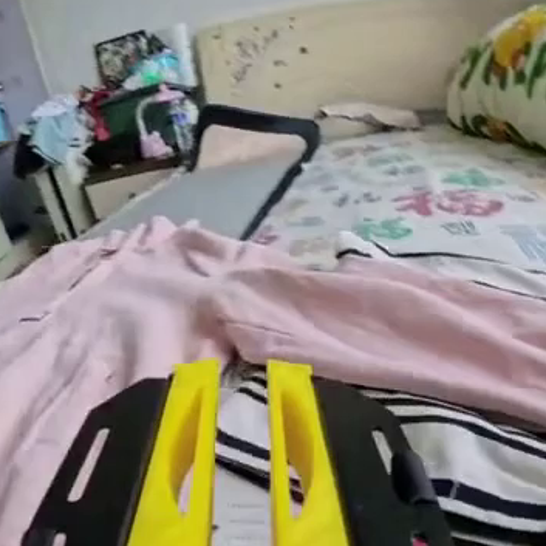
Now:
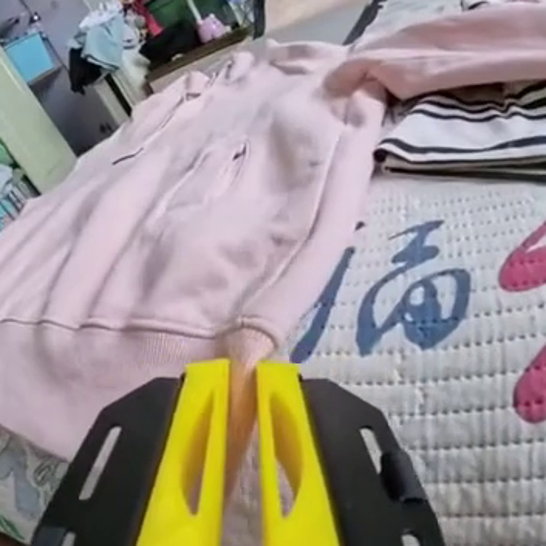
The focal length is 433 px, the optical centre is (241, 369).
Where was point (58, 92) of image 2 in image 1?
[2, 167]
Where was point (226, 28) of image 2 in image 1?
[167, 149]
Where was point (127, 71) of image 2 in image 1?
[68, 169]
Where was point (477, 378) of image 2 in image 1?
out of view
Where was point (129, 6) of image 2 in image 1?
[83, 104]
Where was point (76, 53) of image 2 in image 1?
[24, 140]
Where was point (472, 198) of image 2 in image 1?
[245, 507]
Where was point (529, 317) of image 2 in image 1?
out of view
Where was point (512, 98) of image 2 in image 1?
hidden
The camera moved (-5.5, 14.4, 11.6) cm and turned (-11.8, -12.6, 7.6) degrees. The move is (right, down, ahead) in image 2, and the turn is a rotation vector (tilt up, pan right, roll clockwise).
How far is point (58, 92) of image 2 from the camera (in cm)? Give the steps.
Same point in image 1: (2, 167)
Lens distortion: too large to triangulate
Depth ≈ 262.9 cm
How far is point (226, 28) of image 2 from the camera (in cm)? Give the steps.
Same point in image 1: (167, 149)
Lens distortion: too large to triangulate
Depth ≈ 177.9 cm
